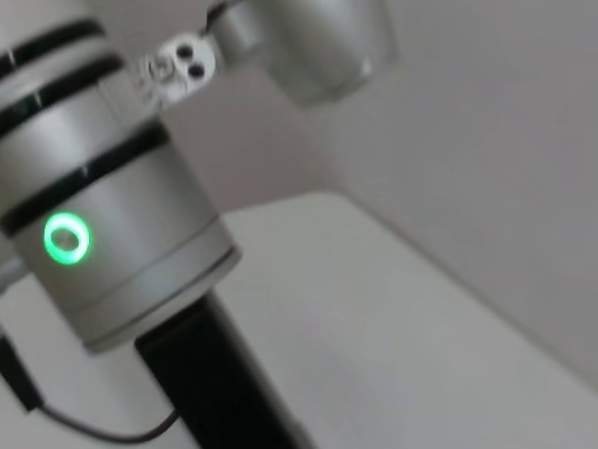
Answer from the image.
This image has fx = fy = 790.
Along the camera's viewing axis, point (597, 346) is 489mm out.
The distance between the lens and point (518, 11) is 482mm.
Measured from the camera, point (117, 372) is 531mm away.
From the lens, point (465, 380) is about 529mm away.
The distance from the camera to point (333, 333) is 573mm.
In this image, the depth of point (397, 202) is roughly 642mm.
